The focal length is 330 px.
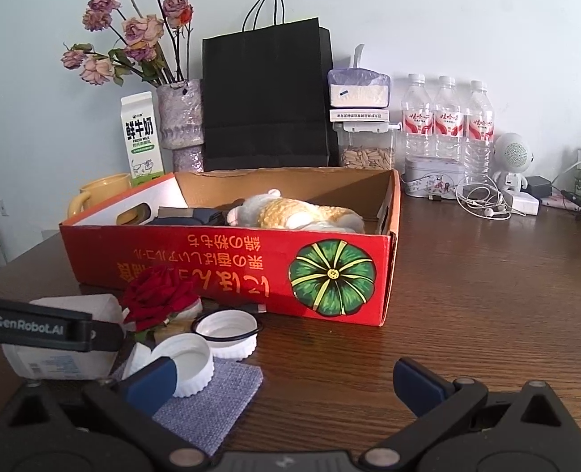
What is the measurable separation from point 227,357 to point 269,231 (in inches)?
3.39

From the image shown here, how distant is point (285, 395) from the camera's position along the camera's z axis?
17.3cm

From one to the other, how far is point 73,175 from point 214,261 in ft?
3.366

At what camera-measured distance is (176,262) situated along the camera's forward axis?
0.256m

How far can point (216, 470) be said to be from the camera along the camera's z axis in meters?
0.046

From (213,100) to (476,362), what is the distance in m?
0.634

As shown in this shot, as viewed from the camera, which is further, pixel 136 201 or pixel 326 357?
pixel 136 201

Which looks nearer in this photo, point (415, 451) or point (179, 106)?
point (415, 451)

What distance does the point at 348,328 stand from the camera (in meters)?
0.228

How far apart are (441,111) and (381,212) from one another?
1.054 feet

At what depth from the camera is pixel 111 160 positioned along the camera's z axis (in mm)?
891

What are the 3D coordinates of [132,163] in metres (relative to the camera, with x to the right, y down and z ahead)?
(-0.337, -0.166, 0.648)

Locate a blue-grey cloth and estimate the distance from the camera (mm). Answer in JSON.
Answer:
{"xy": [214, 401], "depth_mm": 164}

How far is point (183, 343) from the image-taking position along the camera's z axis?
0.190m

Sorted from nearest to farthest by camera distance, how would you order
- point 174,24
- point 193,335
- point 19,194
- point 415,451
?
point 415,451 → point 193,335 → point 174,24 → point 19,194

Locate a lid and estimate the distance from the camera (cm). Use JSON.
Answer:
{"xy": [189, 363], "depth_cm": 17.6}

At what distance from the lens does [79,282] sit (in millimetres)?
319

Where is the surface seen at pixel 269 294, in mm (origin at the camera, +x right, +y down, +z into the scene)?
(-15, 43, 241)

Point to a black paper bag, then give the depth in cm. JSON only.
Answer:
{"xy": [267, 97], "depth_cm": 59.3}

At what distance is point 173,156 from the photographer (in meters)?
0.704
